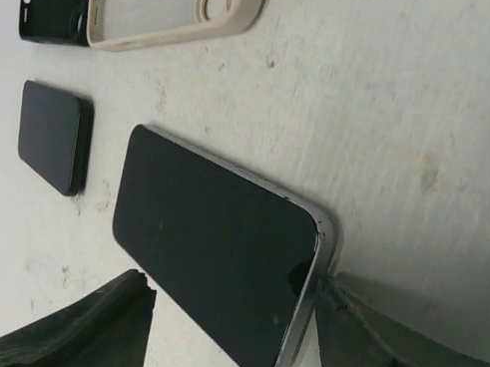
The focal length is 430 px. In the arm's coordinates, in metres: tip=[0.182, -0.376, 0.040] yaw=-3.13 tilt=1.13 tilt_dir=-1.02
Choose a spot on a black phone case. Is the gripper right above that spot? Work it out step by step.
Black phone case: at (54, 13)
Spot straight below the gripper: (269, 276)
Error right in the image ≈ -0.229 m
Error up in the image ≈ 0.185 m
Image right, in the arm's axes = (cos(yaw), sin(yaw)) = (cos(-3.13), sin(-3.13)) = (-1.000, -0.012)
Image up, in the arm's axes = (-sin(yaw), cos(yaw)) = (0.012, -1.000)
Move = error right × image right + error up × image up = -0.229 × (-1.000, -0.012) + 0.185 × (0.012, -1.000) = (0.231, -0.182) m
Goal = tip + move = (0.182, -0.376) + (0.231, -0.182) = (0.413, -0.558) m
Length of the move = √(0.231² + (-0.182)²) = 0.294 m
Lined up (within 0.02 m)? 0.294 ≥ 0.02, so no
